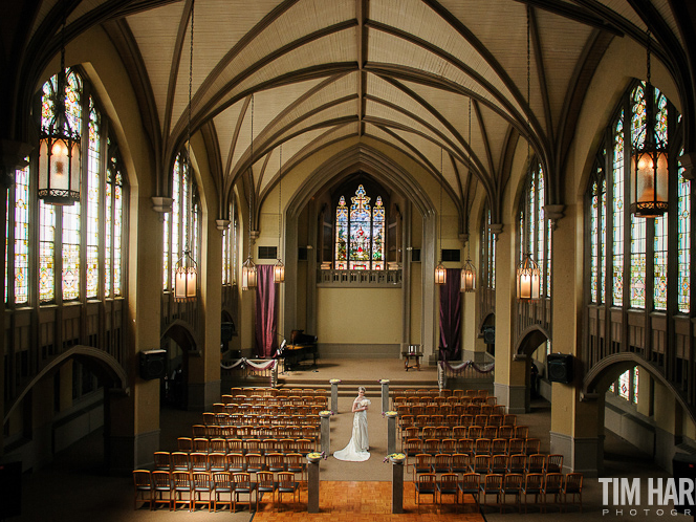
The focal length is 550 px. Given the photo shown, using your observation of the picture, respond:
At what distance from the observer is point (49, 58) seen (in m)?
8.49

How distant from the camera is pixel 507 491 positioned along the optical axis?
10769mm

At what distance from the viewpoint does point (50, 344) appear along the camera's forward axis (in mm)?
10231

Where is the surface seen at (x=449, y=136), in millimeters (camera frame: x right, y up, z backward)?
(3550, 4352, -19355)

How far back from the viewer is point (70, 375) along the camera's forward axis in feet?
49.9

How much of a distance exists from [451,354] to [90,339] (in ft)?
57.7

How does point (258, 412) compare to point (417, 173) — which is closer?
point (258, 412)

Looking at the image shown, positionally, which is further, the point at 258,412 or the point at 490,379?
the point at 490,379

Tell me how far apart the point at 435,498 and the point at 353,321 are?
1786 cm

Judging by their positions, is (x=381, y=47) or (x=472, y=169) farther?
(x=472, y=169)

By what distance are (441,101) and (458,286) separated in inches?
424

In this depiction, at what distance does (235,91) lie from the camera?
47.5ft

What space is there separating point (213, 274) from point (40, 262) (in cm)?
886

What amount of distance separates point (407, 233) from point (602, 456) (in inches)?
662

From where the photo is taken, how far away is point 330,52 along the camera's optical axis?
15095 mm

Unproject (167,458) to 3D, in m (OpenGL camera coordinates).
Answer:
(-4.05, -4.44, -12.56)

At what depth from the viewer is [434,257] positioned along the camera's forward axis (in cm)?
2609

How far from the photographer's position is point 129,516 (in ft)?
34.7

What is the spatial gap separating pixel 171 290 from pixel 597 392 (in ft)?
36.5

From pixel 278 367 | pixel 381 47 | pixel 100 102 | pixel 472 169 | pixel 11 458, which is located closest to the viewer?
pixel 11 458

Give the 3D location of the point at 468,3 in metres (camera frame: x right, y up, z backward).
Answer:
(2.46, 5.27, -11.29)

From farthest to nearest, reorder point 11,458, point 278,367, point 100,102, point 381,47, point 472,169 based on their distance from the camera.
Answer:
1. point 278,367
2. point 472,169
3. point 381,47
4. point 100,102
5. point 11,458

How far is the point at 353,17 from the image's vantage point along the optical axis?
44.0 ft
